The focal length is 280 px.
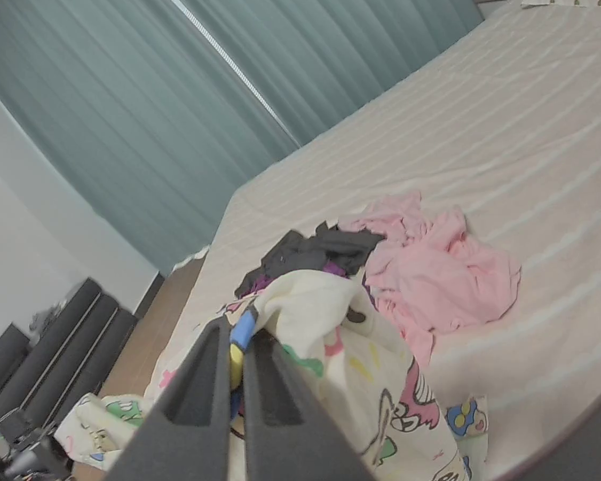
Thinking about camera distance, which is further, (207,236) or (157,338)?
(207,236)

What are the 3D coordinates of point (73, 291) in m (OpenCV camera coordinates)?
(-1.659, 0.483, 1.654)

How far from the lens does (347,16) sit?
1091mm

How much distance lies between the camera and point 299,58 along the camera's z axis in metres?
1.22

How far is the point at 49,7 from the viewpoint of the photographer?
0.83 m

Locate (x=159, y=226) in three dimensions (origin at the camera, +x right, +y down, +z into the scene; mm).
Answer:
(-1094, -74, 1990)

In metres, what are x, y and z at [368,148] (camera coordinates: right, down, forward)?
(0.222, -0.276, 0.845)

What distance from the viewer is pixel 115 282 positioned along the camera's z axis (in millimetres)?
1894

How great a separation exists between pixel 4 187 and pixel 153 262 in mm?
1407

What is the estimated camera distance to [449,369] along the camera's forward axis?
34.1cm

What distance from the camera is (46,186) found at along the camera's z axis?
1519mm

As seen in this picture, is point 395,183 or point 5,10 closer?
point 395,183

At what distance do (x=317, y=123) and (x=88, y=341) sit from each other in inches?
81.74

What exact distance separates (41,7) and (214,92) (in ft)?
4.59

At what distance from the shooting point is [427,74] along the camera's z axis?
90.6 centimetres

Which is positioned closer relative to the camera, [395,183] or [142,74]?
[395,183]

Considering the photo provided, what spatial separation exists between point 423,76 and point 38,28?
2310mm

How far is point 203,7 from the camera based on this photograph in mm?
1011

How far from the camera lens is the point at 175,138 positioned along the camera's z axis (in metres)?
1.50

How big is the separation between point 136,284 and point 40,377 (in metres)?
1.05

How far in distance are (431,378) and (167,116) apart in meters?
1.69
